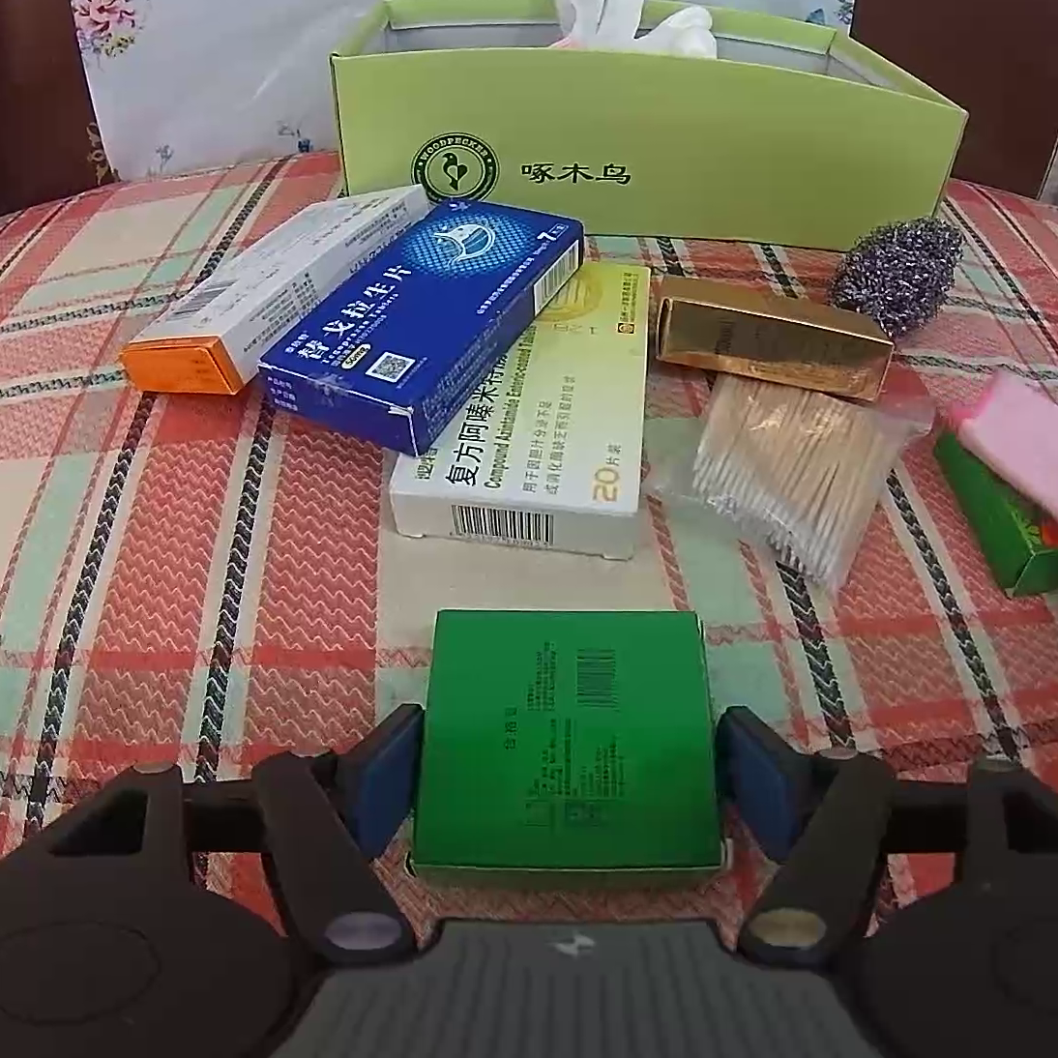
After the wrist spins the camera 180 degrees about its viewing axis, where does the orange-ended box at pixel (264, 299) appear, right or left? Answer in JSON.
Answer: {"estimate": "right"}
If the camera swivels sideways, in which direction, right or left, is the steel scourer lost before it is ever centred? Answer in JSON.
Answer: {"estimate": "left"}
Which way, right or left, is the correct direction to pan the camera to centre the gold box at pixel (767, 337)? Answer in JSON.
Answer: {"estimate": "right"}
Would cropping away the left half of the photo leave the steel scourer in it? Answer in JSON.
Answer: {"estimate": "yes"}
